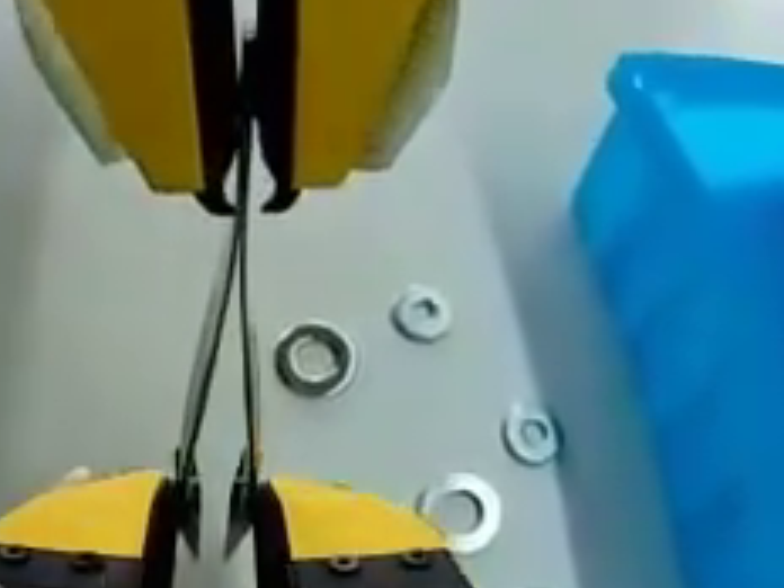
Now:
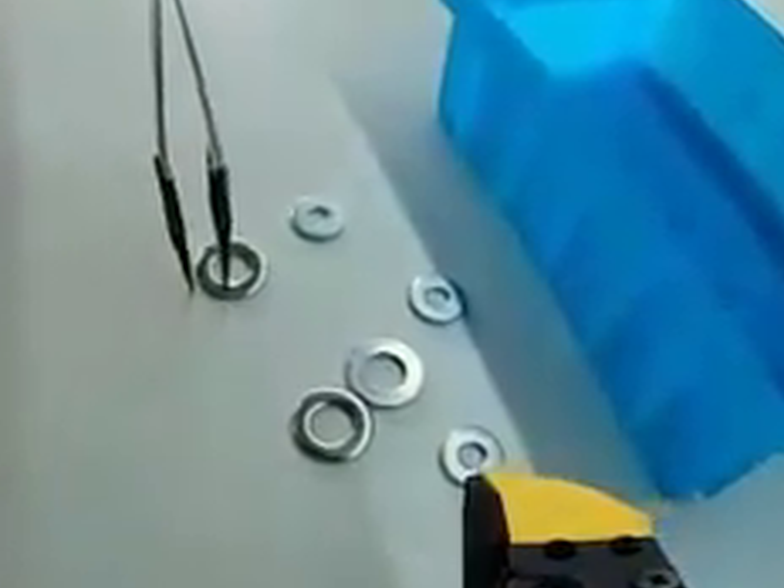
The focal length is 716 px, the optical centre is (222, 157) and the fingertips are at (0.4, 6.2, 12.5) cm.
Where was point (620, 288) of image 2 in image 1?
[725, 456]
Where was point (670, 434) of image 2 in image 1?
out of view
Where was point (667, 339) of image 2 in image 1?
[760, 525]
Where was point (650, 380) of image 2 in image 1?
[733, 569]
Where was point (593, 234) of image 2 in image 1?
[710, 386]
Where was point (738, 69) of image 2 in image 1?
out of view
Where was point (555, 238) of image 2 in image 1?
[671, 383]
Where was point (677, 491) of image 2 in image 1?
out of view
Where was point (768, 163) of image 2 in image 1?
out of view
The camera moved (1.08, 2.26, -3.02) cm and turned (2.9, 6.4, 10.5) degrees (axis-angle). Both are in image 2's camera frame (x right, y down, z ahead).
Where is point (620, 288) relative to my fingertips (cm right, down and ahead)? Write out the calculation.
In image 1: (725, 456)
Lens distortion: too large to triangulate
Estimated depth ~ 15.1 cm
Right of the camera ~ 9.6 cm
Down from the camera ~ 3.2 cm
Offset = (right, down, depth) - fingertips = (9.6, 3.2, 15.1) - (0.4, 6.2, 12.5) = (9.2, -3.0, 2.6) cm
Between the fingers? no
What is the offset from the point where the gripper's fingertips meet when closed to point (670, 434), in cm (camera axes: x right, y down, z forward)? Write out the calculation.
In image 1: out of view, so can't triangulate
Estimated depth ~ 13.3 cm
Right of the camera ~ 10.4 cm
Down from the camera ~ 6.4 cm
Offset = (right, down, depth) - fingertips = (10.4, 6.4, 13.3) - (0.4, 6.2, 12.5) = (10.0, 0.2, 0.8) cm
Between the fingers? no
